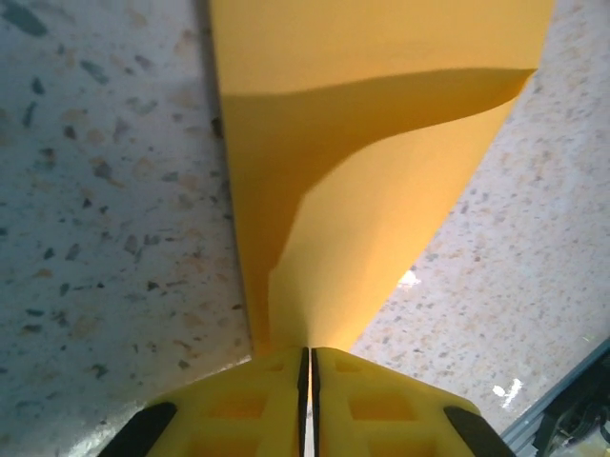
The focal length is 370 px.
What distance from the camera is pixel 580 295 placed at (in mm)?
222

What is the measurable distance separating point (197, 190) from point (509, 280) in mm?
144

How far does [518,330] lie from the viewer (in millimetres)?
189

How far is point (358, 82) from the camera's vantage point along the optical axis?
0.08 m

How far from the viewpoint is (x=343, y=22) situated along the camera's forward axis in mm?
71

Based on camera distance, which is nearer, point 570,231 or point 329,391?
point 329,391

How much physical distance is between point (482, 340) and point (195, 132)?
15.9cm

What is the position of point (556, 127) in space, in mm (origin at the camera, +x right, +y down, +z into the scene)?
(89, -36, 129)

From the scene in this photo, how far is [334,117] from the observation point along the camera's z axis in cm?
7.8

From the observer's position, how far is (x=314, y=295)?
0.10m

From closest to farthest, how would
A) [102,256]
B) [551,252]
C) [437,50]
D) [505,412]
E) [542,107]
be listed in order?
[102,256], [437,50], [542,107], [551,252], [505,412]

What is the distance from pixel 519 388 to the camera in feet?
0.76

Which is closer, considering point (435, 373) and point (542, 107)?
point (542, 107)

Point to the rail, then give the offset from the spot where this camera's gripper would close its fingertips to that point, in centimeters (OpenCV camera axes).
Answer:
[539, 426], offset (19.2, 12.9, 20.8)

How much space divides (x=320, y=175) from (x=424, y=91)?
34 millimetres

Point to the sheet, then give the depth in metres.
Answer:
(381, 143), 0.087 metres

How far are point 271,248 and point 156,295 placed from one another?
0.03 m

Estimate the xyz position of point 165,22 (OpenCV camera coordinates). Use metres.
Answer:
(-0.021, -0.031, 0.056)

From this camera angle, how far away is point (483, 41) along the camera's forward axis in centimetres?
9.3
